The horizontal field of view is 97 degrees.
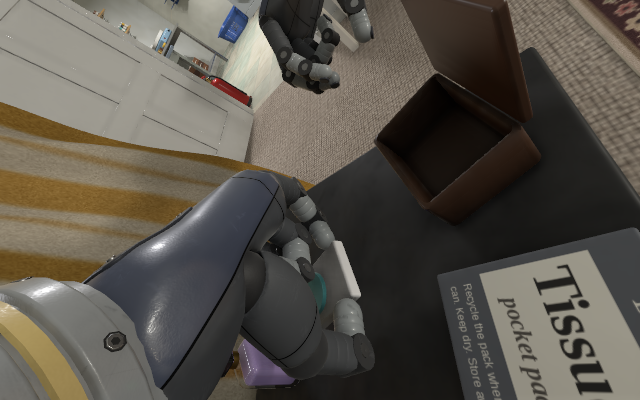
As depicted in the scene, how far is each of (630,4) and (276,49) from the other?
3.147 feet

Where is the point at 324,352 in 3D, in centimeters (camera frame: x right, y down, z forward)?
(0.2, 6.3, 11.7)

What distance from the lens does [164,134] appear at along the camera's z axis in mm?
2015

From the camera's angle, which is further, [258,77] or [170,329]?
[258,77]

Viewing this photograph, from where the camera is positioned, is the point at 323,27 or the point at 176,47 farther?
the point at 176,47

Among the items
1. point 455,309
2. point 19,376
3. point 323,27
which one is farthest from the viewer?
point 323,27

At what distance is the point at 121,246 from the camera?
35.4 centimetres

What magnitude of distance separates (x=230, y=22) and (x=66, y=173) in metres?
5.154

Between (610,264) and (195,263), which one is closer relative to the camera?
(195,263)

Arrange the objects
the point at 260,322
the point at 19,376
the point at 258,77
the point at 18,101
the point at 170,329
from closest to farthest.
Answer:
the point at 19,376 < the point at 170,329 < the point at 260,322 < the point at 18,101 < the point at 258,77

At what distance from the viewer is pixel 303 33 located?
306mm

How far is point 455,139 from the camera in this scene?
224 mm

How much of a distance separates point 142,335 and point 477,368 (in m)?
0.134

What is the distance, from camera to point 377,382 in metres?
0.207

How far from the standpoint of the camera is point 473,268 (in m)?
0.142

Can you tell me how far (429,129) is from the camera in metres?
0.246

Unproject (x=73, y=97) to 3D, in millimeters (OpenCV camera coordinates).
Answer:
(-1481, -616, 1710)

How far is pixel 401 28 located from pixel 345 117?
48.9 cm

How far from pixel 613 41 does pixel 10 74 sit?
2556 mm

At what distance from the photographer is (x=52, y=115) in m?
1.614

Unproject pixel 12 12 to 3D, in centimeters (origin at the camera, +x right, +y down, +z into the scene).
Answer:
(-176.7, -107.7, 163.4)

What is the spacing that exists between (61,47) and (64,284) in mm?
2471

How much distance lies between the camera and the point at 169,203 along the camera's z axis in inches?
16.01
